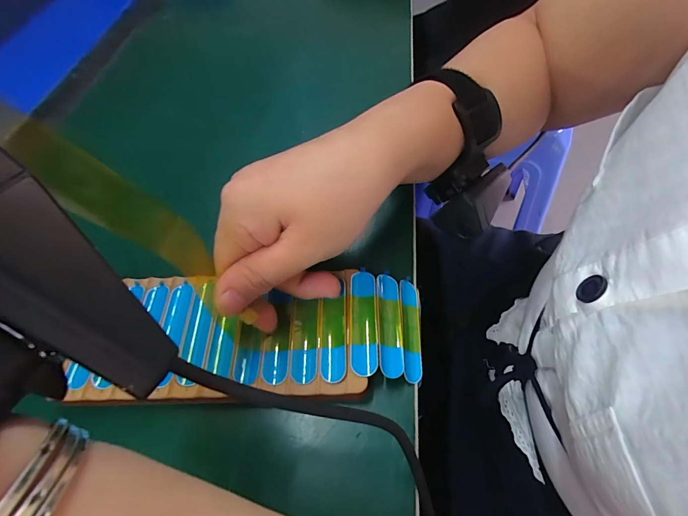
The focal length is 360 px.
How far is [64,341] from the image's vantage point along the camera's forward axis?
0.09 metres

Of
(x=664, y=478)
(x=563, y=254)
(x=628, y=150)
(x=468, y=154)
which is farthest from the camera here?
(x=468, y=154)

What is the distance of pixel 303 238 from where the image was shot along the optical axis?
169 millimetres

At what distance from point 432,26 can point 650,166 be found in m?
0.69

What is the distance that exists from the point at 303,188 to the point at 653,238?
0.15 meters

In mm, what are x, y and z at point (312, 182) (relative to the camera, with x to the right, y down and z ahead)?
(-14, -35, 166)

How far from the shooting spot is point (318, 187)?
16.6 cm

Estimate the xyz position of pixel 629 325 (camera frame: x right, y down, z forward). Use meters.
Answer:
(0.125, 0.030, 0.159)

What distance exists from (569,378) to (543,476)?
0.17 metres

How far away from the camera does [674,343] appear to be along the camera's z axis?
0.478 feet

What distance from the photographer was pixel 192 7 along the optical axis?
592 millimetres

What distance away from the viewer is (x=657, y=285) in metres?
0.15

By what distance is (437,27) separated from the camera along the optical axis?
0.69 metres

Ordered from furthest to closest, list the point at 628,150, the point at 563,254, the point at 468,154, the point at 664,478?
1. the point at 468,154
2. the point at 563,254
3. the point at 628,150
4. the point at 664,478

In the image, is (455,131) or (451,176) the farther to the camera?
(451,176)

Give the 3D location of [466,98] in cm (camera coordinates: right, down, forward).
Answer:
(7.3, -9.4, 21.4)

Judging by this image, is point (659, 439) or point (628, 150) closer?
point (659, 439)

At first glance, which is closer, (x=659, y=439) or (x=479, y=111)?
(x=659, y=439)

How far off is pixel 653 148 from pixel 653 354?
9.3cm

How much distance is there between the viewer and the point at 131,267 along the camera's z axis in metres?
0.73

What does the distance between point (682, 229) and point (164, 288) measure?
0.26m

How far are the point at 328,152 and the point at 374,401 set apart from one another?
134mm

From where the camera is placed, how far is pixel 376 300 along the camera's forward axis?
214mm
